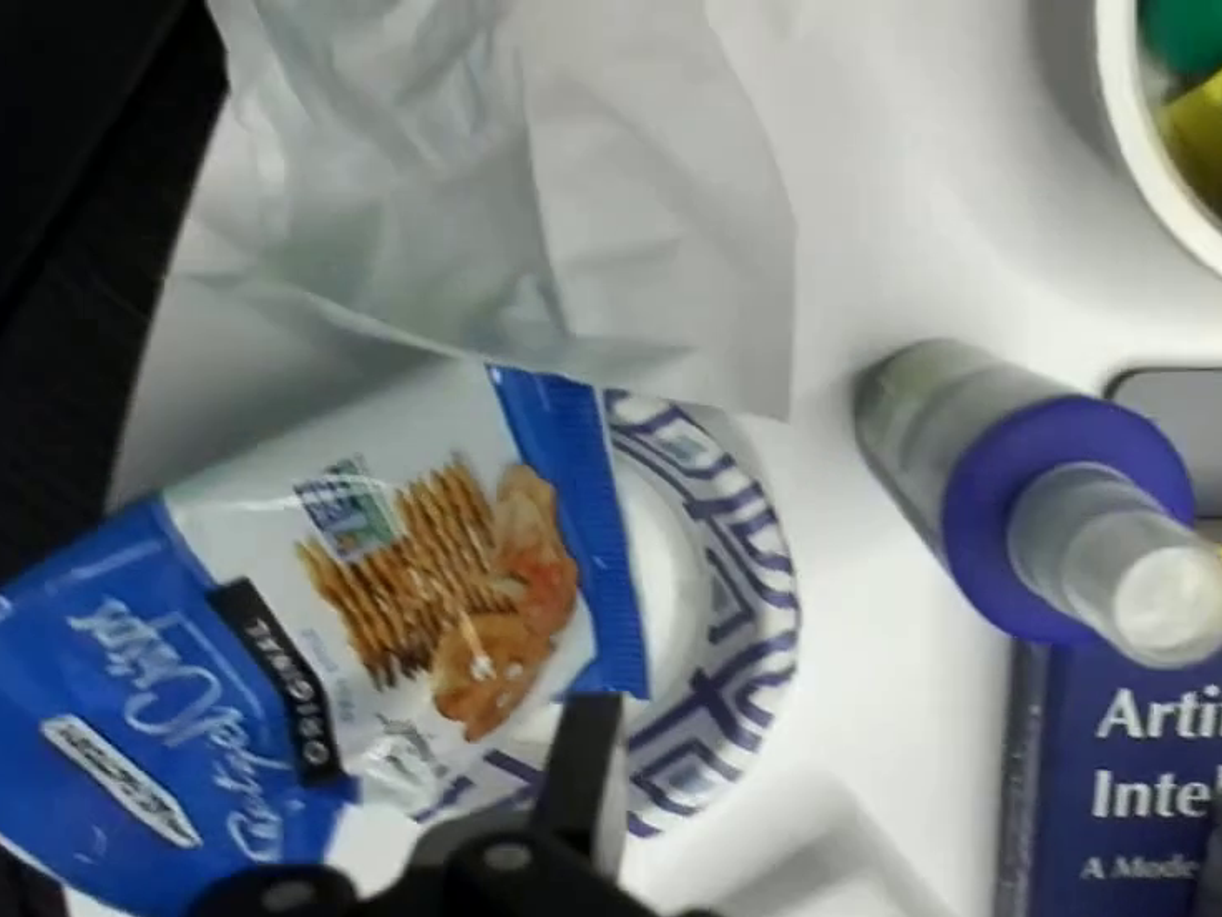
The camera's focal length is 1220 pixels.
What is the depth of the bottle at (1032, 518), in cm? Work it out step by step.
Physical span: about 4.8 cm
Edges: (955, 578), (1154, 426)
Apparent span = sqrt((1154 - 955)^2 + (578 - 426)^2) = 250 px
Depth = focal length * physical span / apparent span = 1220 * 4.8 / 250 = 23.4 cm
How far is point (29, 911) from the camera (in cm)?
133.3
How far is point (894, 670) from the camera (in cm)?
39.3
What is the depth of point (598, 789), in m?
0.131
